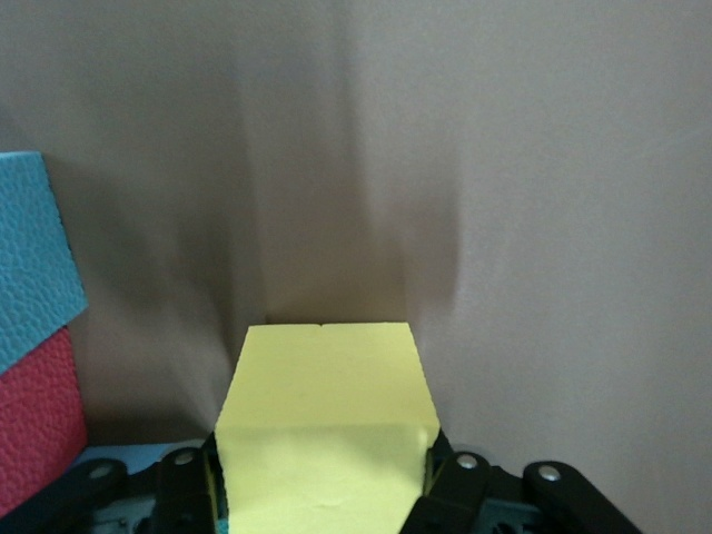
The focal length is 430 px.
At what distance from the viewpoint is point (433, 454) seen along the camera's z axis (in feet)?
0.399

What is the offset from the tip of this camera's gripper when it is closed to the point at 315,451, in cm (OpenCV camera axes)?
(-0.1, -1.6, -5.2)

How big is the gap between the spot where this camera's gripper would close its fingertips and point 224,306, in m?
0.065

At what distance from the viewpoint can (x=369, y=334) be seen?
157mm

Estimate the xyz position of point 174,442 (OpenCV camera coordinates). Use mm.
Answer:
(-83, 77, 192)

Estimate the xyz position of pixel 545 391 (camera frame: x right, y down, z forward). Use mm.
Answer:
(80, 51, 185)

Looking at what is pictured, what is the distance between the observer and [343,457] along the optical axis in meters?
0.113

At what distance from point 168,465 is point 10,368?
0.249 feet

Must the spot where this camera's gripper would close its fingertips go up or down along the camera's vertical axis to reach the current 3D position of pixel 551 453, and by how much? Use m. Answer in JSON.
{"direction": "down", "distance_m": 0.022}

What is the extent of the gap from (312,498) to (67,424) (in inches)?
4.74

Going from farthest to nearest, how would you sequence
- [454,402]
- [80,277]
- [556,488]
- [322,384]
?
[454,402]
[80,277]
[322,384]
[556,488]

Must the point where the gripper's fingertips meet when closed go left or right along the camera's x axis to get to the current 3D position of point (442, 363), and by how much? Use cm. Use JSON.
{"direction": "right", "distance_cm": 4.5}

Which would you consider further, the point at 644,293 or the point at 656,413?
the point at 656,413

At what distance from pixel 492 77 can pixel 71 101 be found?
13.8 cm

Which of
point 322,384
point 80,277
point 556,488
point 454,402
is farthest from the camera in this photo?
point 454,402

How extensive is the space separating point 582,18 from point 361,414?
0.138m

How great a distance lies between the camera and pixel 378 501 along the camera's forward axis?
11.9 cm

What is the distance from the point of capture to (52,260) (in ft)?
0.490

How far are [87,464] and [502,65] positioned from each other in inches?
6.52

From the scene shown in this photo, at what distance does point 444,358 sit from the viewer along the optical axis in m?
0.178

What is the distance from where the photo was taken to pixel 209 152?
14.7 centimetres

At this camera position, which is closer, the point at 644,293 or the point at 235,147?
the point at 235,147

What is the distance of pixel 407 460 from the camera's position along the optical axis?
11.5cm

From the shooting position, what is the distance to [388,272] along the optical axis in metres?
0.164

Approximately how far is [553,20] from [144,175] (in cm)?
14.4

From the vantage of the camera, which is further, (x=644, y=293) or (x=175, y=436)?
(x=175, y=436)

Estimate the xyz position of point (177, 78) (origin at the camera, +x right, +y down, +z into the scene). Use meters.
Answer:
(-0.059, -0.063, 0.138)
